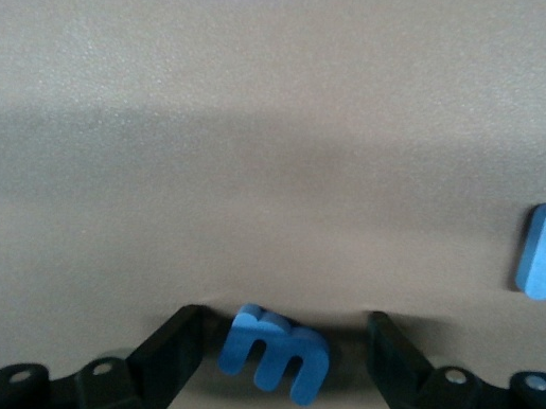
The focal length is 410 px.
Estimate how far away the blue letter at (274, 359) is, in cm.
14.1
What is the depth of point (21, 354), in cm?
15.2
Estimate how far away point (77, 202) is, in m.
0.144
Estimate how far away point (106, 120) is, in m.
0.140
